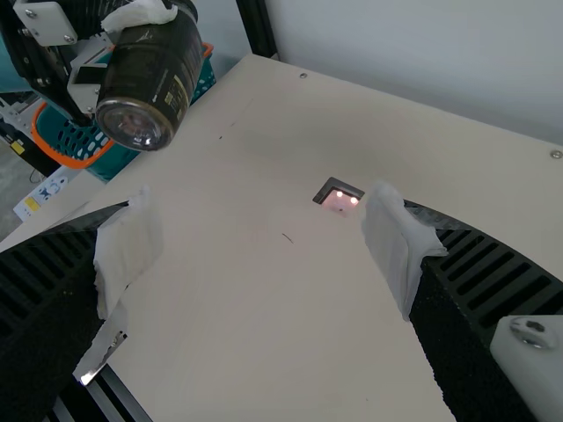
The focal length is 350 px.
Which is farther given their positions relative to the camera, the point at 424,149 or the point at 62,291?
the point at 424,149

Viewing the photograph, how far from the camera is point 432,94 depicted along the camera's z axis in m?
0.599

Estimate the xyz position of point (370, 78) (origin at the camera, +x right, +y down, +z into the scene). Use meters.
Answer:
(0.169, -0.253, 0.658)

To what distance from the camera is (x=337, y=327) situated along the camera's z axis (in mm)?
425

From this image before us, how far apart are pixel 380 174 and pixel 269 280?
228mm

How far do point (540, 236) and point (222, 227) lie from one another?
0.429m

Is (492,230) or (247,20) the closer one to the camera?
(492,230)

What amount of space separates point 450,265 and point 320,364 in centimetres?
36.8

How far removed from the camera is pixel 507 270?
3.02 inches

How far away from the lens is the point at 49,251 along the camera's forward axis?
3.28 inches

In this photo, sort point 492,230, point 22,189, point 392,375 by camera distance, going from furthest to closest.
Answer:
1. point 22,189
2. point 492,230
3. point 392,375

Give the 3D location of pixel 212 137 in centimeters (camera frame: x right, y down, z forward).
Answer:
(-13.0, -13.7, 64.7)

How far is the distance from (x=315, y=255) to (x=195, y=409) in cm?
24.2

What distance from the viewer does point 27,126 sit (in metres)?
1.046

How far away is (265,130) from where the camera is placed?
62.5cm

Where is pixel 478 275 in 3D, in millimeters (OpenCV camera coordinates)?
(45, 15, 78)

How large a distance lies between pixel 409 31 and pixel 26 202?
3.862 feet

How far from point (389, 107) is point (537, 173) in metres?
0.241

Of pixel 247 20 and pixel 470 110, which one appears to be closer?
pixel 470 110

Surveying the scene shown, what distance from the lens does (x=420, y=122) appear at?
0.555 m

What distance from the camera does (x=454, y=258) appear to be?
0.083m

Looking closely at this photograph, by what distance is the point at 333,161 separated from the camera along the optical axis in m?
0.555

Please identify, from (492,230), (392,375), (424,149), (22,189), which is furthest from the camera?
(22,189)
